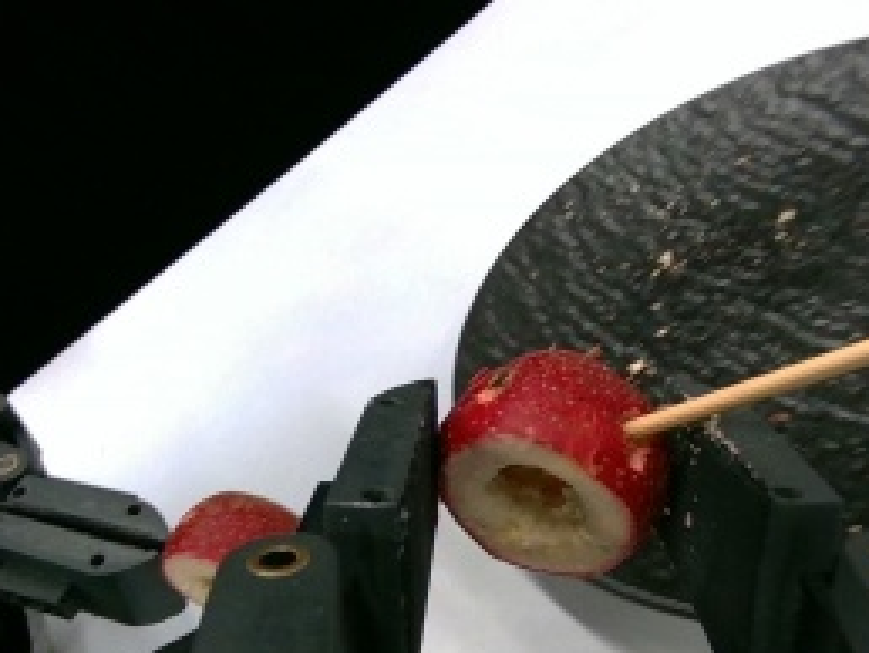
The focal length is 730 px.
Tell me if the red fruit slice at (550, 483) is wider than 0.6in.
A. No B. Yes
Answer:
B
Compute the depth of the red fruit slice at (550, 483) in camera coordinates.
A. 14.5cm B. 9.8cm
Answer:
B
